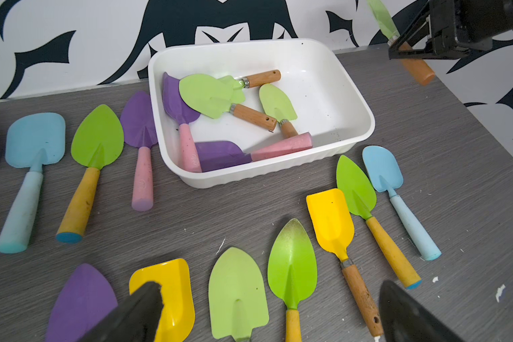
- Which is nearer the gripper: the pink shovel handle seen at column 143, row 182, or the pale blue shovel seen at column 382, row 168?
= pink shovel handle
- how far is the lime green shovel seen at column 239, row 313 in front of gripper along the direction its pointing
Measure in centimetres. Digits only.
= 11.4
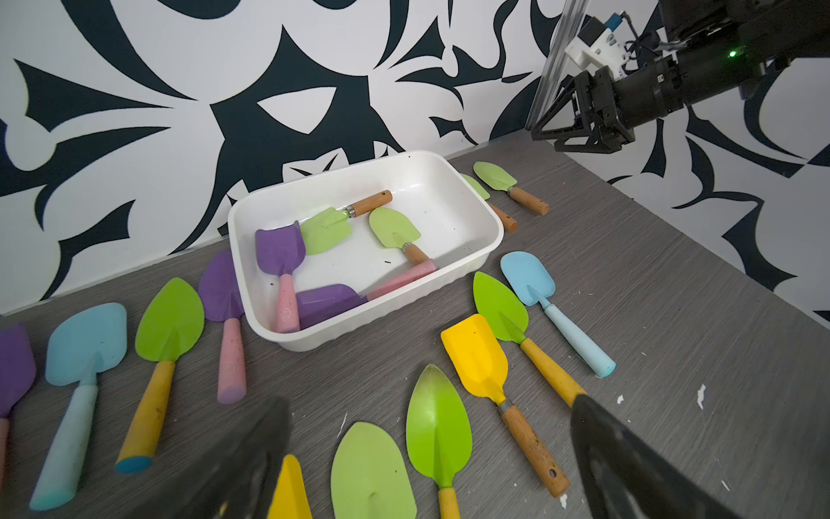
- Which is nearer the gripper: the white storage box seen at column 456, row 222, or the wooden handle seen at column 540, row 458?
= wooden handle
